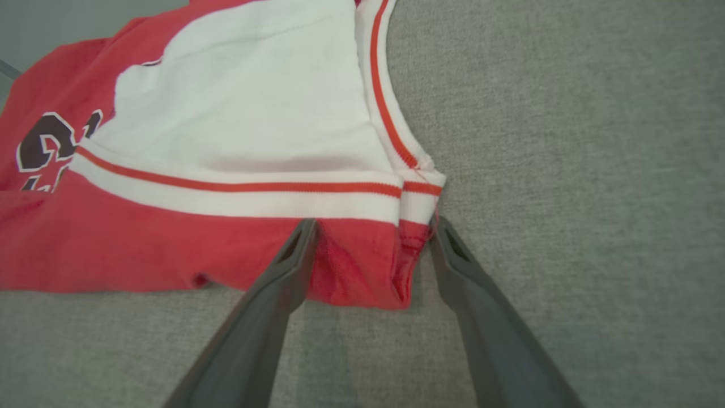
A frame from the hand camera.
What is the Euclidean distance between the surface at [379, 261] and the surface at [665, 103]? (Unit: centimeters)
Roughly 10.6 cm

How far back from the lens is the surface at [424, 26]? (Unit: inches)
Roughly 5.0 in

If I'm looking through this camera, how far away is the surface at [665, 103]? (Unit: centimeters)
Roughly 8.5 cm

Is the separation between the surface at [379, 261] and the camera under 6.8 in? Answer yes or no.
Yes

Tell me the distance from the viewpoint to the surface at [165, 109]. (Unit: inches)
Roughly 5.9 in

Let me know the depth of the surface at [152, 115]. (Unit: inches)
Roughly 5.9 in

